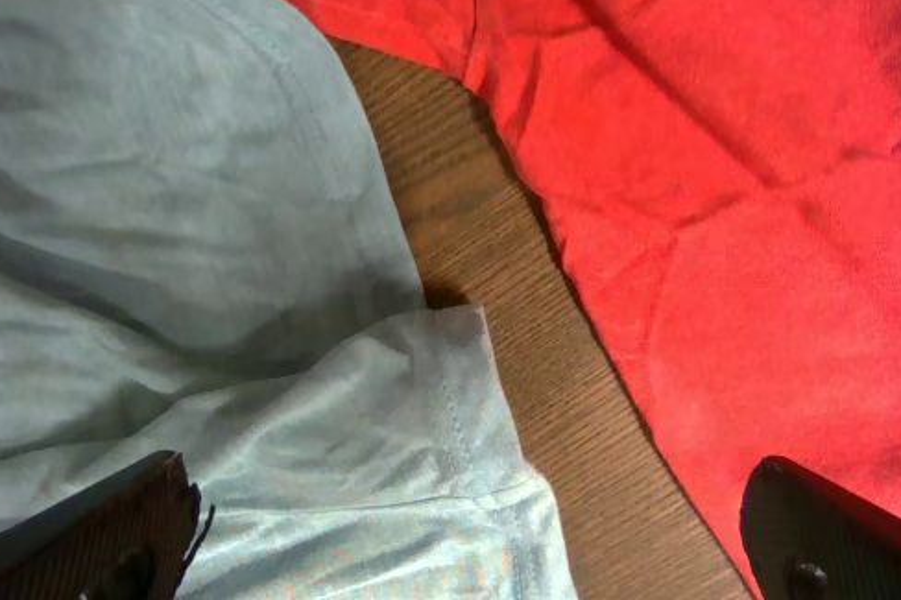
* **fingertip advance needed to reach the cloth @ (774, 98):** 4 inches
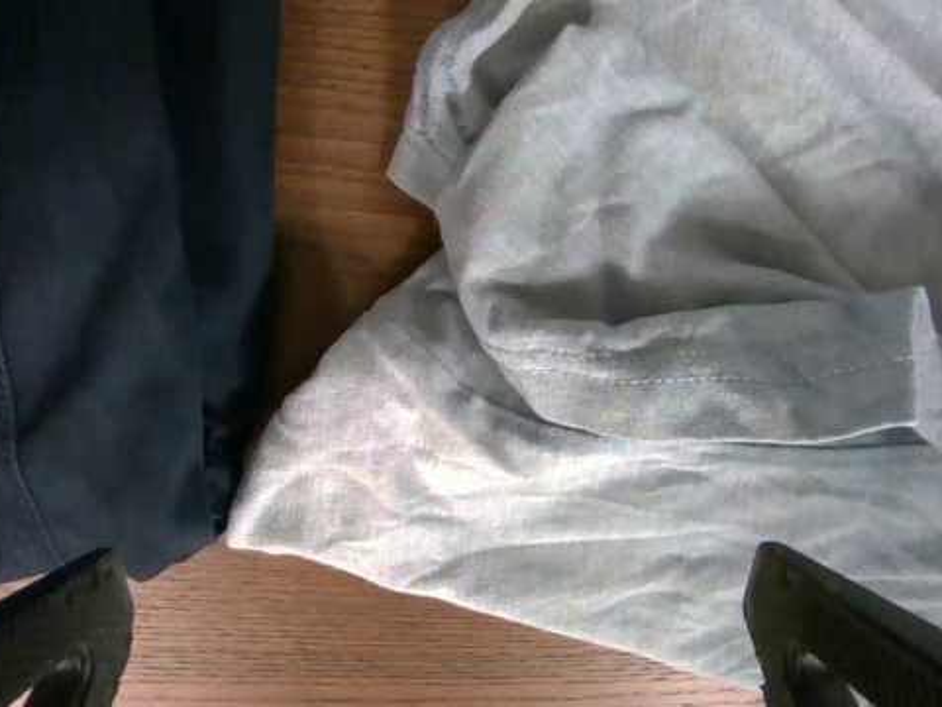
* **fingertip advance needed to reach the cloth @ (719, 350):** 3 inches
